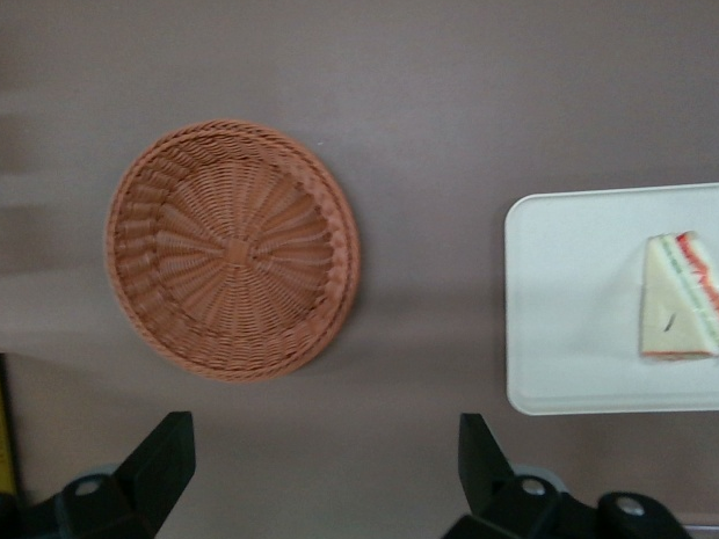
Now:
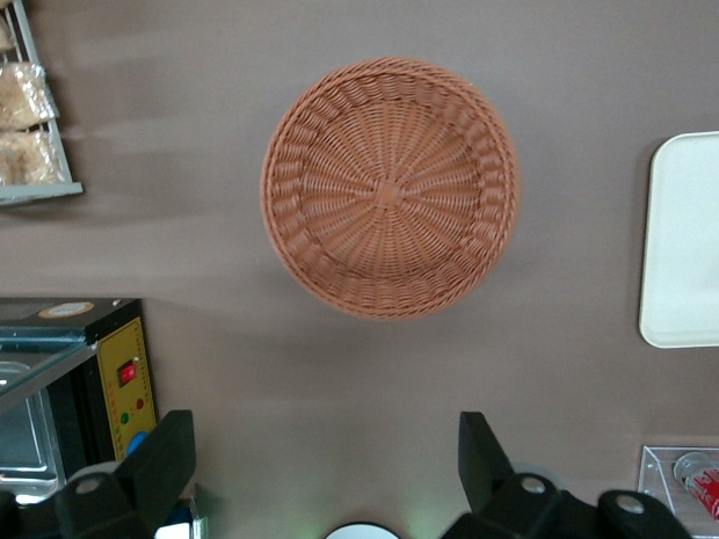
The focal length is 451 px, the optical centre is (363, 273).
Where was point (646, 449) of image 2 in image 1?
hidden
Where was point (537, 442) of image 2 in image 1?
[412, 513]
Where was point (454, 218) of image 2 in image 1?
[306, 277]
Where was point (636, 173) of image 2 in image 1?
[491, 232]
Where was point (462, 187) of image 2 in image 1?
[312, 246]
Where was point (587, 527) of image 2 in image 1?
on the gripper
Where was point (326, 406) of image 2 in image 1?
hidden
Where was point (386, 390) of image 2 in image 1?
[253, 453]
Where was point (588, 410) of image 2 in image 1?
hidden
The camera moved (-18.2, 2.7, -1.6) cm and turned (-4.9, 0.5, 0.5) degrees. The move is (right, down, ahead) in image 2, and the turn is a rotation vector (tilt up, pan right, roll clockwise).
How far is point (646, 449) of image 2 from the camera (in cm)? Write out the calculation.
Same point in image 1: hidden, so can't triangulate
Estimated depth: about 61.8 cm
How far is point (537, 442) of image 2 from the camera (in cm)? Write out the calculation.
Same point in image 1: (412, 513)
Lens distortion: small
Without the rotation = (412, 513) rotated by (4.9, -0.5, -0.5) degrees = (408, 465)
Shift in x = 408 - 537 = -129 px
Pixels from centre = 408 - 363 = 45 px
Depth = (focal length * move right - pixels from centre * move ahead) / shift = (451 * (-18.2) - 45 * (-1.6)) / (-129) = (-8208.2 - (-72)) / (-129) = -8136.2 / (-129) = 63.1 cm
